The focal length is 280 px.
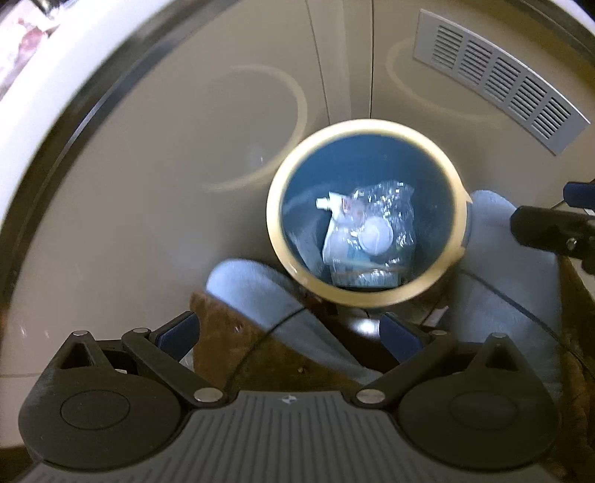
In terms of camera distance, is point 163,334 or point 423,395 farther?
point 163,334

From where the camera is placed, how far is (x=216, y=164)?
0.297 m

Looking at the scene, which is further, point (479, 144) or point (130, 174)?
point (479, 144)

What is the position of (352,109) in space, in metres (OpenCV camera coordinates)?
(0.117, -0.261, 0.464)

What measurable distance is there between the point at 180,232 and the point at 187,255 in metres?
0.048

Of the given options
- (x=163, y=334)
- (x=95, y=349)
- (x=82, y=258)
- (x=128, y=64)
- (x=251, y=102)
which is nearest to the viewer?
(x=95, y=349)

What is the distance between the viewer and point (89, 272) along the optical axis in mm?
226

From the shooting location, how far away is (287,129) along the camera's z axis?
0.356 meters

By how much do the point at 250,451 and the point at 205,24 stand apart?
0.853 feet

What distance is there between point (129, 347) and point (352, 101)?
1.642ft

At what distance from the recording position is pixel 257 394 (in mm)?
59

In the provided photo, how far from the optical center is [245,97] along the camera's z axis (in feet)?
0.862

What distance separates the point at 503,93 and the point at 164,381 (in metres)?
0.397

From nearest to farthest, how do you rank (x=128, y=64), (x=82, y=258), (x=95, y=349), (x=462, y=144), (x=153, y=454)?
(x=153, y=454), (x=95, y=349), (x=128, y=64), (x=82, y=258), (x=462, y=144)

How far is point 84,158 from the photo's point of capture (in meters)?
0.159

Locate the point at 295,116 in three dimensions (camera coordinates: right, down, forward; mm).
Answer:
(8, -182, 353)

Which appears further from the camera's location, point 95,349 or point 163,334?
point 163,334

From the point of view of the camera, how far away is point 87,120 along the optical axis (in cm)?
14.1

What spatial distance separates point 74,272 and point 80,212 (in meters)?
0.067

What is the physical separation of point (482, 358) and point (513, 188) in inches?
17.58

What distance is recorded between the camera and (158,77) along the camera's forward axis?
0.170 m

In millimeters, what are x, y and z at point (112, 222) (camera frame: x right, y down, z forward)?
(-169, -24, 224)

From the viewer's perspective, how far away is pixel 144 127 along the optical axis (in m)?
0.192
